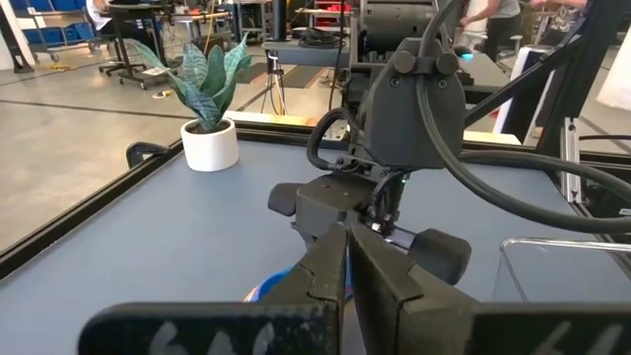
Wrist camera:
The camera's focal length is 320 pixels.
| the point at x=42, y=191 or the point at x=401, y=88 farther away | the point at x=42, y=191 |
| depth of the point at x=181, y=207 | 50.7 cm |
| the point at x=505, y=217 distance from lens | 48.6 cm |
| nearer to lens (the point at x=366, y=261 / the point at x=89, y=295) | the point at x=366, y=261 |
